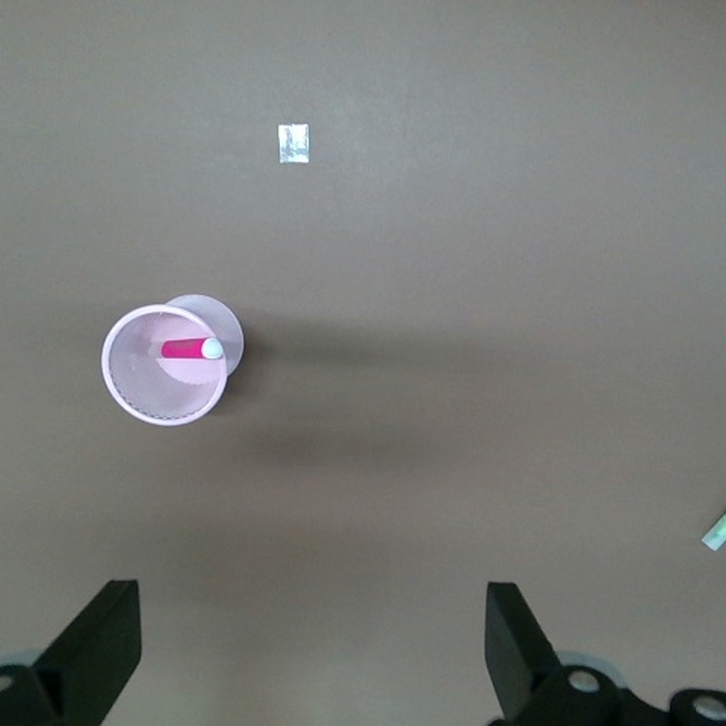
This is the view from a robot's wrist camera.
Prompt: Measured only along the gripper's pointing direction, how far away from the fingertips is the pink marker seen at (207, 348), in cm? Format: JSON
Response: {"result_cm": 26.1}

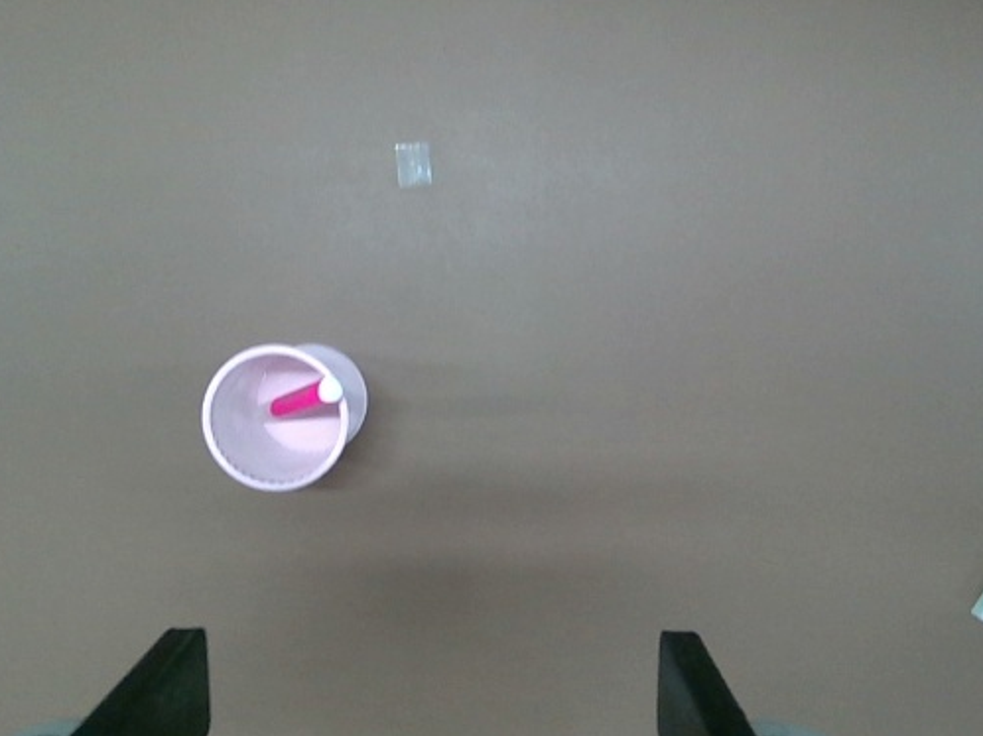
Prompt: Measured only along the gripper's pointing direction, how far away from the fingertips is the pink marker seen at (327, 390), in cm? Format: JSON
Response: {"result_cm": 30.3}

